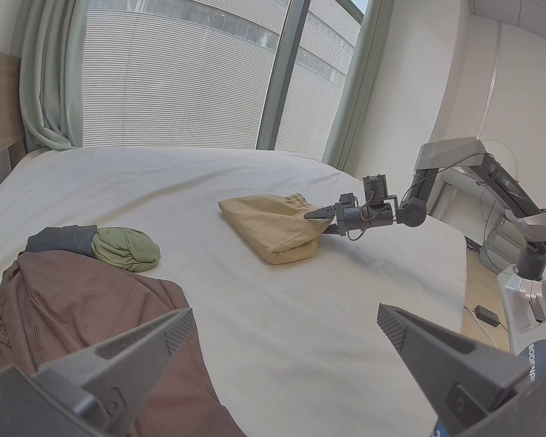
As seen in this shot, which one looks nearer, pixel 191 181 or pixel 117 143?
pixel 191 181

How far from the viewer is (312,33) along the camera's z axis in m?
1.211

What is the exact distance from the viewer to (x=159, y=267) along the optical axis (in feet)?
1.070

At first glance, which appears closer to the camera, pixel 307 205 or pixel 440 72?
pixel 307 205

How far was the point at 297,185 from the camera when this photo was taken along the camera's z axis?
2.927ft

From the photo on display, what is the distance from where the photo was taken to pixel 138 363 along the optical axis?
51 mm

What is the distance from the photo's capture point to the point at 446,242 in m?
0.698

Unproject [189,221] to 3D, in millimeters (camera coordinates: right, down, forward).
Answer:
(-203, 9, 464)

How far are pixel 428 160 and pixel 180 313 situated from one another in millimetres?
482

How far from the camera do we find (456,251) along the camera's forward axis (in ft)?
2.103

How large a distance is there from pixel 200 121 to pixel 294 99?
0.802m

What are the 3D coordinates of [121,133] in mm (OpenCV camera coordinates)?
(-896, -489, 931)

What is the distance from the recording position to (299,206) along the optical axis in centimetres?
54.7

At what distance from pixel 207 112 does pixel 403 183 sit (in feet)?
6.297

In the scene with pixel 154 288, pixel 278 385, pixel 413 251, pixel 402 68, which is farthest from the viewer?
pixel 402 68

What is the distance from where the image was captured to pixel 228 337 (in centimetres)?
25.4

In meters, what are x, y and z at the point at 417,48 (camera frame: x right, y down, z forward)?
(1.457, -1.721, 1.279)

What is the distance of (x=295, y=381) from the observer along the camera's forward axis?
213mm

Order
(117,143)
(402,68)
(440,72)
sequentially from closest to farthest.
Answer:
(117,143)
(440,72)
(402,68)

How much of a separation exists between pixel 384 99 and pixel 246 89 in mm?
1462

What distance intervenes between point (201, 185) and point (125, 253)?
405 millimetres

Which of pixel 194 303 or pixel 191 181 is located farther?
pixel 191 181

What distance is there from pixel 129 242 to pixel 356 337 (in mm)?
417
